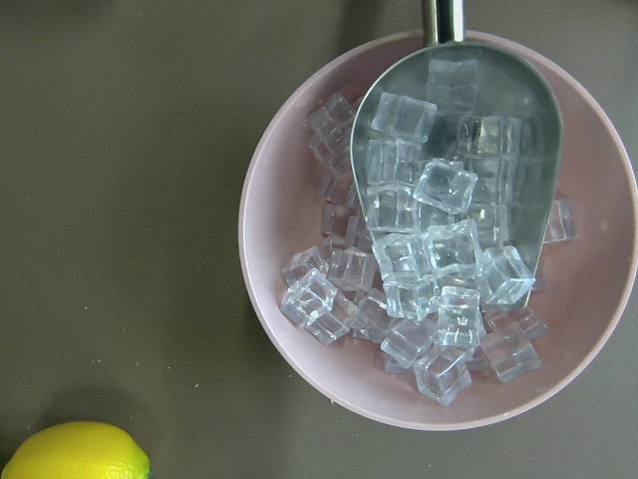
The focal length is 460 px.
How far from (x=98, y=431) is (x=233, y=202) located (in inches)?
7.28

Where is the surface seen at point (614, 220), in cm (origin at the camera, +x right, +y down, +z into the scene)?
(15.7, -1.0, 24.6)

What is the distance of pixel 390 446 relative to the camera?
0.34m

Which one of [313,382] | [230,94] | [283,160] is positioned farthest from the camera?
[230,94]

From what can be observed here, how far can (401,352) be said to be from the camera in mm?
263

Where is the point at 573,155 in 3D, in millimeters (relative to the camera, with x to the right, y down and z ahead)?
(143, -47, 260)

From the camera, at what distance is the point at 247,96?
333 millimetres

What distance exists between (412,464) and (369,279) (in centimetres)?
16.2

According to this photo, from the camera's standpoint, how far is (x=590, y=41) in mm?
326

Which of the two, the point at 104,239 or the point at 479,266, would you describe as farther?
the point at 104,239

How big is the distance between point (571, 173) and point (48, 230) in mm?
356

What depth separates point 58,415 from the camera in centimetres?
34.7

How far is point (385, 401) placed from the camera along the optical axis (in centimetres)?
25.8

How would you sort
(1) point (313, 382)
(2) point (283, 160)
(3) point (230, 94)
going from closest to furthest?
(1) point (313, 382) < (2) point (283, 160) < (3) point (230, 94)

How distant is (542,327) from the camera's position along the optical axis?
27.0 centimetres

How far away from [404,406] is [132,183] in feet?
0.79

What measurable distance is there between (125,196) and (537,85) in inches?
10.90

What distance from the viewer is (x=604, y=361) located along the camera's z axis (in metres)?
0.34

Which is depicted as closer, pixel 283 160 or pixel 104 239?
pixel 283 160

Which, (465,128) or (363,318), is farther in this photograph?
(363,318)

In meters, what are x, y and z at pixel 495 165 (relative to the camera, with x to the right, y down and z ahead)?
(0.092, -0.038, 0.241)

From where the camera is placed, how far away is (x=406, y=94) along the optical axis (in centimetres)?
23.6

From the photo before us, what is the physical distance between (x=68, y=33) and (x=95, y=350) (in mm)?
233
